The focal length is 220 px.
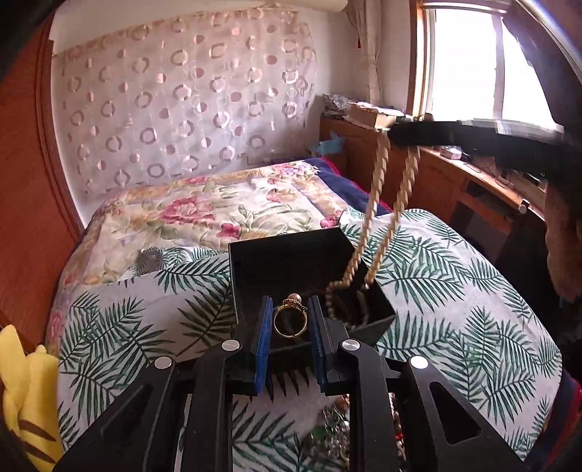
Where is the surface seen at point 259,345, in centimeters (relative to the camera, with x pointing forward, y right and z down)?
(8.0, -1.2, 3.8)

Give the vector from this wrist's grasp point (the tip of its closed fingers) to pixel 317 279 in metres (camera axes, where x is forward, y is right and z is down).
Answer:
(0.134, 0.032, 0.004)

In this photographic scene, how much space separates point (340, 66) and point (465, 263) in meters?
2.30

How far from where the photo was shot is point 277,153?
2022 mm

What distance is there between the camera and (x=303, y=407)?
0.16 meters

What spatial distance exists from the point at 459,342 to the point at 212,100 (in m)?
2.04

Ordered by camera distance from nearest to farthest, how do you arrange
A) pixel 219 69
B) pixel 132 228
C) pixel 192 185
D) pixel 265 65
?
1. pixel 132 228
2. pixel 192 185
3. pixel 219 69
4. pixel 265 65

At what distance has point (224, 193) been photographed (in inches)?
42.96

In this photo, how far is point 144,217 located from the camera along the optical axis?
0.90 meters

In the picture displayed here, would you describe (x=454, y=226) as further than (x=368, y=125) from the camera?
No

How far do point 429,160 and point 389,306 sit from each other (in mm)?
1356

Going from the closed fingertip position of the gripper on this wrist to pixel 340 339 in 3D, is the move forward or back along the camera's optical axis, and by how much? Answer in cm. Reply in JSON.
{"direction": "back", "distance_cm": 4.5}

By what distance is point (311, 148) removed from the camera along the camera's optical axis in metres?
1.82

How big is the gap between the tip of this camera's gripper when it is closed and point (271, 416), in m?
0.11

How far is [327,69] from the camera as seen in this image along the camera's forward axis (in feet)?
5.41

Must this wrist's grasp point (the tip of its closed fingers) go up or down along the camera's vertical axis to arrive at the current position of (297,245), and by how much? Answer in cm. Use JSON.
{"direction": "up", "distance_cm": 3.7}

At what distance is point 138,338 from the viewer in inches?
7.64

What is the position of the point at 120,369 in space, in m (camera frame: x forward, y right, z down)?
(0.160, -0.182, 0.132)

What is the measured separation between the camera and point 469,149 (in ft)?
0.24

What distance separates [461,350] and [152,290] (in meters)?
0.39

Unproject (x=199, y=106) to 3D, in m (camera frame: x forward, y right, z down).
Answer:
(1.470, -0.752, -1.160)

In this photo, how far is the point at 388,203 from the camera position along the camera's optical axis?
1.55 metres

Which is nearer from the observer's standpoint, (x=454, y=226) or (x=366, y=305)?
(x=366, y=305)

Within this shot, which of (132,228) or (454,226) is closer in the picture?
(132,228)

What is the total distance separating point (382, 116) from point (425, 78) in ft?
2.15

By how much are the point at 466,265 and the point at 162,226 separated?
1012 mm

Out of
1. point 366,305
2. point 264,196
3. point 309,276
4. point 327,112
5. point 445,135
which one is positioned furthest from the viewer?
point 327,112
